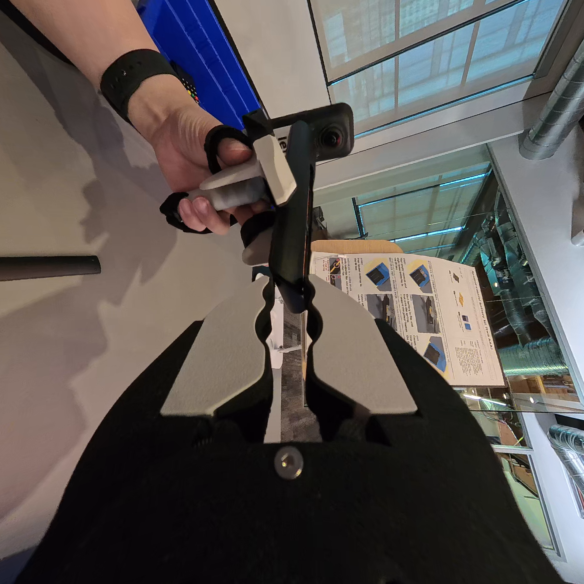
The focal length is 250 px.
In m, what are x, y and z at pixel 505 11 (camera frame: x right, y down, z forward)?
(1.849, -2.438, 2.126)

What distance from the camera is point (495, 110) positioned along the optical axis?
9.220 feet

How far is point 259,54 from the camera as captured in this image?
2.319 metres

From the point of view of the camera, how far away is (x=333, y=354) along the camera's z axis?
80 mm

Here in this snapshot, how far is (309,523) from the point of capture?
1.66 inches

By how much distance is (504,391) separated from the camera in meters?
3.812

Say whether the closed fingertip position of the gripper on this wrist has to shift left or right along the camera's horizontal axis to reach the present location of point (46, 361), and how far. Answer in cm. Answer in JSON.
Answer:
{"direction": "left", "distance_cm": 21.7}

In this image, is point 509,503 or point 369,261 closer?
point 509,503

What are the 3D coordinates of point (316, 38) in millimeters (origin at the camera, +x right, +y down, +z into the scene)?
(220, -2307, 2227)

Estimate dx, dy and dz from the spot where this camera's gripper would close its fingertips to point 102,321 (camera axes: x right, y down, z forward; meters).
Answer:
(-0.204, 0.039, 0.120)

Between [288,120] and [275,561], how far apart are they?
28.4 cm

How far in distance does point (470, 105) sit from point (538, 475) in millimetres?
4273

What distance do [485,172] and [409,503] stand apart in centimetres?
505.0

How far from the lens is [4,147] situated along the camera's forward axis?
21.1 centimetres

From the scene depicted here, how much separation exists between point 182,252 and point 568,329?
3.105 metres

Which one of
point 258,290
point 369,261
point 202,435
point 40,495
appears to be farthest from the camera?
point 369,261

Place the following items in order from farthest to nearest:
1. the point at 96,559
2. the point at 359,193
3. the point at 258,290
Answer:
the point at 359,193 > the point at 258,290 > the point at 96,559

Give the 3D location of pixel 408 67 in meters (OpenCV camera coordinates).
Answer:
(1.193, -2.292, 2.507)

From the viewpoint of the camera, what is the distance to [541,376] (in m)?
3.484

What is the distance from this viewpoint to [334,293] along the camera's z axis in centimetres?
11.1

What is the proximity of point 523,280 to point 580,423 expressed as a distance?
163.1 centimetres

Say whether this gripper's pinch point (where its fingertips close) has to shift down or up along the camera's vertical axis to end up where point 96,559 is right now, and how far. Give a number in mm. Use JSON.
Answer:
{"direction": "down", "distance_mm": 49}

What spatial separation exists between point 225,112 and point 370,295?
18.91 inches

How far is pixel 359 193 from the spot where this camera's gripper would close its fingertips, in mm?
3845

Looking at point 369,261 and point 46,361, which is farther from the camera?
point 369,261

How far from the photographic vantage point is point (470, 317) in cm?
55.7

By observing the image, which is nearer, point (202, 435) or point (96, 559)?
point (96, 559)
